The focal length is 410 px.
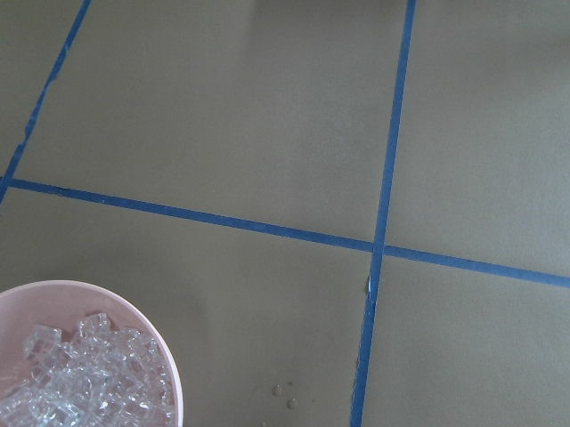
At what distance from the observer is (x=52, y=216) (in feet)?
1.415

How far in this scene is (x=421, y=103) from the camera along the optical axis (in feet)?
1.523

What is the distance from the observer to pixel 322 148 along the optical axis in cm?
44.9

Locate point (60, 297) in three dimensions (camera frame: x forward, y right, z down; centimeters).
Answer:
(33.1, -18.2, 6.9)

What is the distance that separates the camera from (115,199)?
0.436 m

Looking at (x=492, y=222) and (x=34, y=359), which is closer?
(x=34, y=359)

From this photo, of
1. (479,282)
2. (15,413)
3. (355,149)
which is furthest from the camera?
(355,149)

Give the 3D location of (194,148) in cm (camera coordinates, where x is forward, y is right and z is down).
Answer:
(45.3, -10.1, -7.1)

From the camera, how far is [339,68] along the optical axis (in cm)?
48.2

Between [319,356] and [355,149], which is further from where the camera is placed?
[355,149]

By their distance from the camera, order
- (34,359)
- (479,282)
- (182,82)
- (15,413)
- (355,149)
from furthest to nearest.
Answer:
(182,82) > (355,149) > (479,282) > (34,359) > (15,413)

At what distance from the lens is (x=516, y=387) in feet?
1.214

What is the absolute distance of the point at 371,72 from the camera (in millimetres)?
479

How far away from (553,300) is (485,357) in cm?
8.9

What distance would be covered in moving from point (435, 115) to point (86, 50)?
419 mm

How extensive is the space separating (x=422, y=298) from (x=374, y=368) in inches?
3.19

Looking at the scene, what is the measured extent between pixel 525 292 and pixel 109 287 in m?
0.406

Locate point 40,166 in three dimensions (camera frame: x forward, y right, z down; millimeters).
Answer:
(450, -269, -50)

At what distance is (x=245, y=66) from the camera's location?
486 mm

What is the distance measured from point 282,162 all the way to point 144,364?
9.34 inches

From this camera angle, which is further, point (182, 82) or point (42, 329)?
point (182, 82)

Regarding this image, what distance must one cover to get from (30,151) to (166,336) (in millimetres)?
260

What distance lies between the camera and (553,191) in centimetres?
42.8
